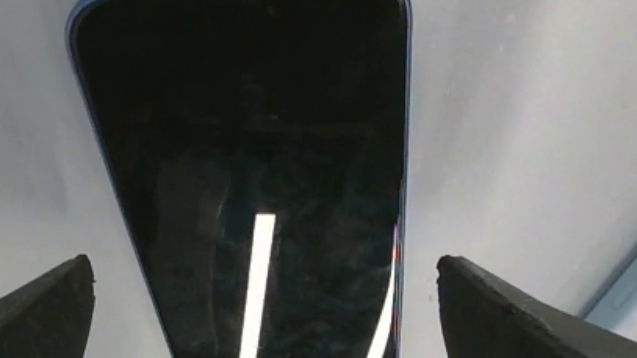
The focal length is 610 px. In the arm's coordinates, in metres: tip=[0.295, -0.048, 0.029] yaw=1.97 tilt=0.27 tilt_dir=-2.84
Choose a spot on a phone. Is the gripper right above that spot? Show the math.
Phone: at (246, 88)
Where the gripper would land: (263, 240)
Offset right in the image ≈ -0.003 m
Offset up in the image ≈ 0.044 m
Image right, in the arm's axes = (cos(yaw), sin(yaw)) = (cos(1.97), sin(1.97)) = (-0.389, 0.921)
Image up, in the arm's axes = (-sin(yaw), cos(yaw)) = (-0.921, -0.389)
Move = offset right · image right + offset up · image up = -0.003 · (-0.389, 0.921) + 0.044 · (-0.921, -0.389) = (-0.039, -0.020) m
Target = tip + move = (0.295, -0.048) + (-0.039, -0.020) = (0.256, -0.068) m
Distance to move = √((-0.039)² + (-0.020)²) = 0.044 m
Lined up (within 0.02 m)? 0.044 ≥ 0.02, so no
